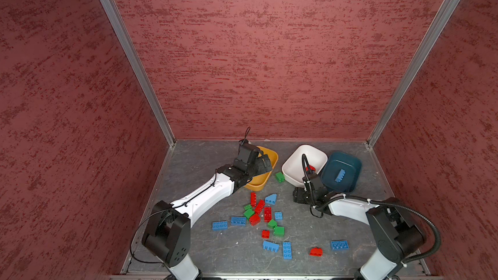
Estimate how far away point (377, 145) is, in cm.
123.5
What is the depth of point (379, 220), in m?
0.49
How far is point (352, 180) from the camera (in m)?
1.05
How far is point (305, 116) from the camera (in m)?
1.12
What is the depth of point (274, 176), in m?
1.07
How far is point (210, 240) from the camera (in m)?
0.88
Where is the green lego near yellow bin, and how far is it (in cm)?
(279, 176), 105.1 cm
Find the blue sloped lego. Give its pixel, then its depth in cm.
(271, 199), 97.0 cm
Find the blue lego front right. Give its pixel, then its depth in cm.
(336, 245), 84.4 cm
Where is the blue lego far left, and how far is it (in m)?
(216, 225), 0.901 m
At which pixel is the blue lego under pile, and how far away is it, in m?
(236, 220), 0.912 m
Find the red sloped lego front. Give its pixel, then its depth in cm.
(317, 252), 83.7 cm
